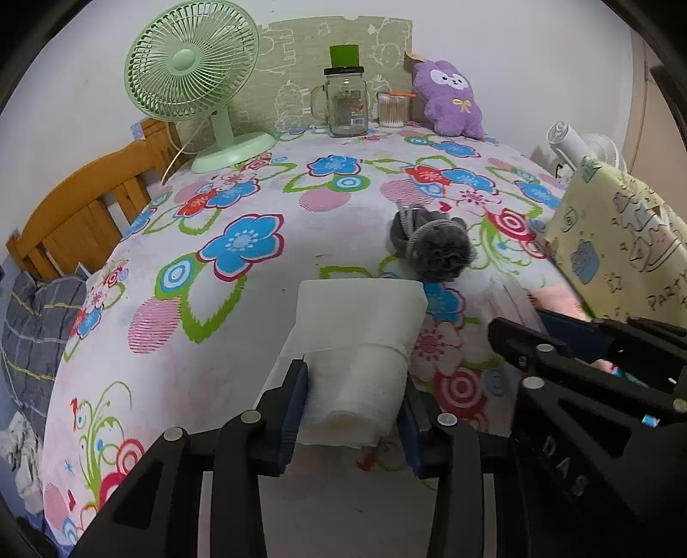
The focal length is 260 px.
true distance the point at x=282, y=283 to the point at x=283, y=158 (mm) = 285
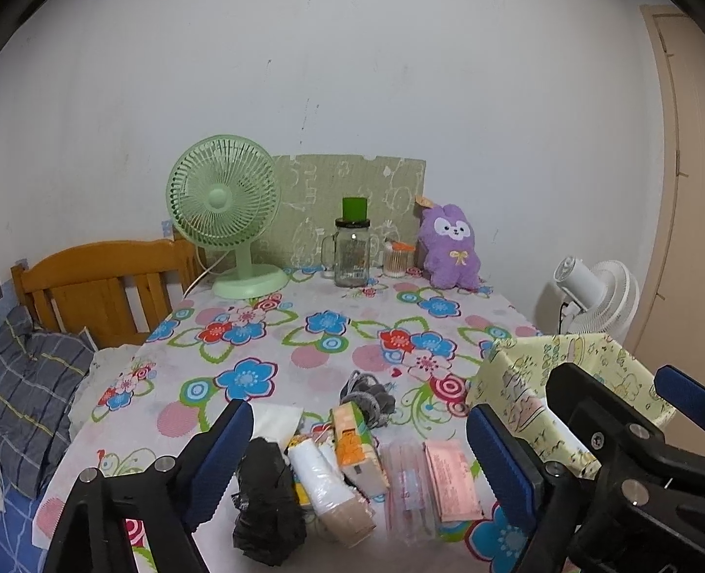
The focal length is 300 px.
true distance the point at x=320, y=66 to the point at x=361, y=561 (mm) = 860
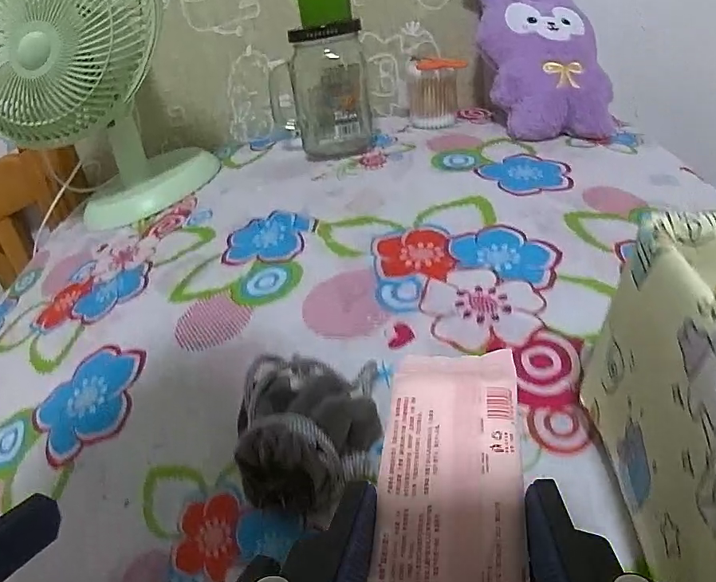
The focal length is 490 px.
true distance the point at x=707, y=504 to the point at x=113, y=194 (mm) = 583
